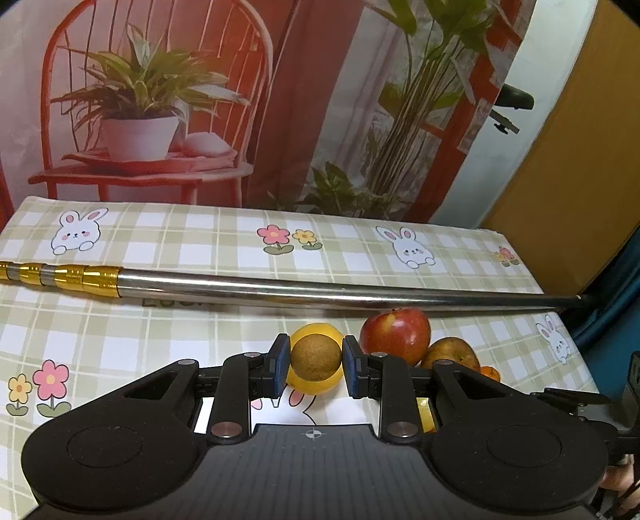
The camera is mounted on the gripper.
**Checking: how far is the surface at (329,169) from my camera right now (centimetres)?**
59.2

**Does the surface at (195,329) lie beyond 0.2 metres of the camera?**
yes

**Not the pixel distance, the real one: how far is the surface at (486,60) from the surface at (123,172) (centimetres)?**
76.5

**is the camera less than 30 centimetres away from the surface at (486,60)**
no

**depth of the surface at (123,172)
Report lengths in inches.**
17.6

